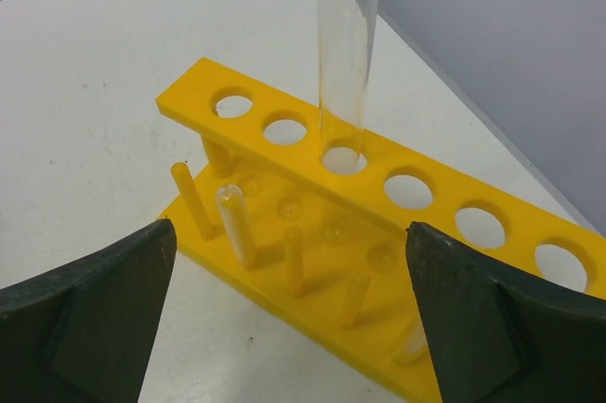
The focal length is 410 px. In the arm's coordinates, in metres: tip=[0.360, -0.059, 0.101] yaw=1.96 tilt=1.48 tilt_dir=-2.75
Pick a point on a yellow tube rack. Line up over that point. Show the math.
Yellow tube rack: at (325, 273)
Going straight down, the gripper lands at: (295, 304)
Offset right in the picture: about 0.017 m
Offset up in the picture: about 0.018 m
Picture right, in the arm's axes = (cos(yaw), sin(yaw)) = (cos(1.96), sin(1.96)) = (-0.379, 0.925)
Picture up, in the arm's axes = (-sin(yaw), cos(yaw)) = (-0.925, -0.379)
Move = offset right * picture right + offset up * picture up = 0.017 * (-0.379, 0.925) + 0.018 * (-0.925, -0.379) = (-0.023, 0.009) m
Target = tip + move = (0.360, -0.059) + (-0.023, 0.009) = (0.337, -0.050) m
Length of the move = sqrt((-0.023)^2 + 0.009^2) = 0.025 m
Already lined up (within 0.02 m)? 0.025 >= 0.02, so no
